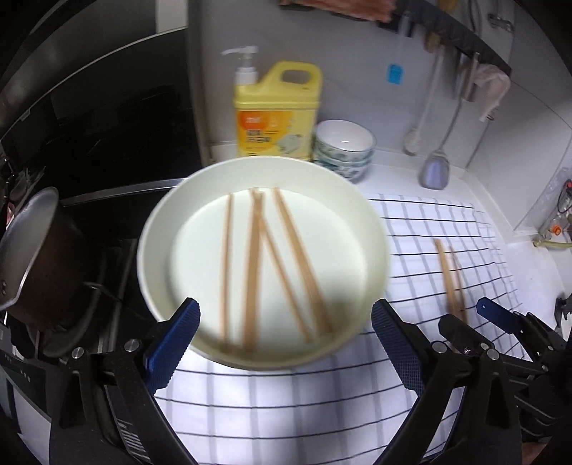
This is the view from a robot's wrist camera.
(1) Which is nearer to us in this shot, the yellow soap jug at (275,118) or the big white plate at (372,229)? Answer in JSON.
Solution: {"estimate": "big white plate"}
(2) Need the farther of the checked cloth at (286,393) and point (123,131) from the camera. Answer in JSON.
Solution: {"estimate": "point (123,131)"}
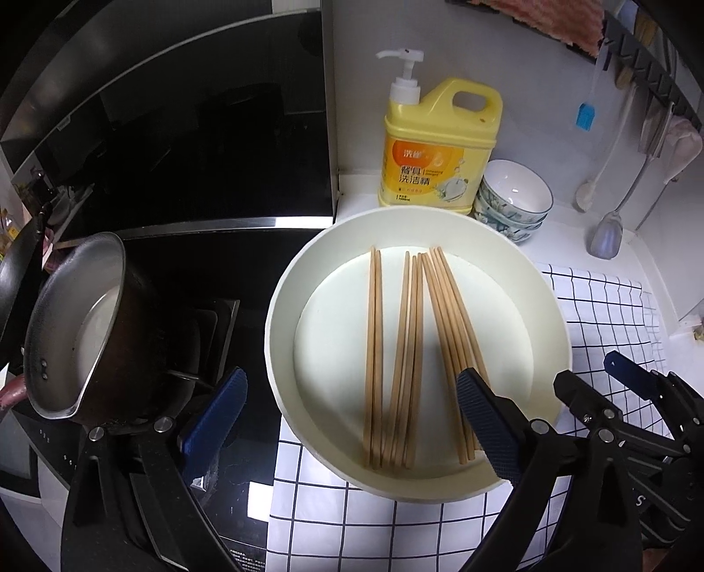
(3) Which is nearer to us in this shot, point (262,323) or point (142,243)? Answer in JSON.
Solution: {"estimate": "point (262,323)"}
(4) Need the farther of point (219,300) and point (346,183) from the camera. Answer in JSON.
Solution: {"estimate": "point (346,183)"}
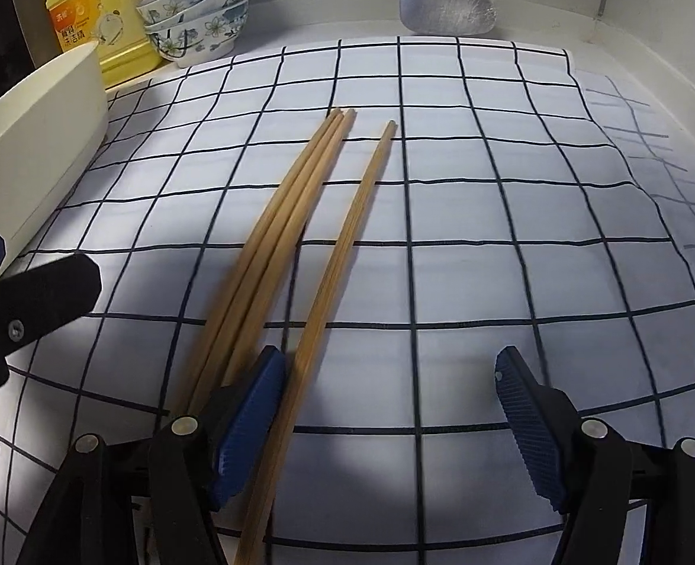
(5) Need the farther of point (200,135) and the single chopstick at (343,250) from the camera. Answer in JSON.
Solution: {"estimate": "point (200,135)"}
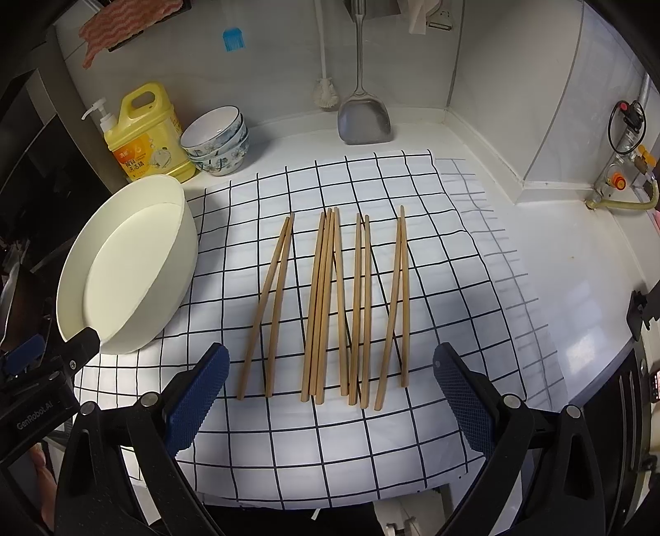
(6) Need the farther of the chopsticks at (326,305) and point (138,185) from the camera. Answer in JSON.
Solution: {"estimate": "point (138,185)"}
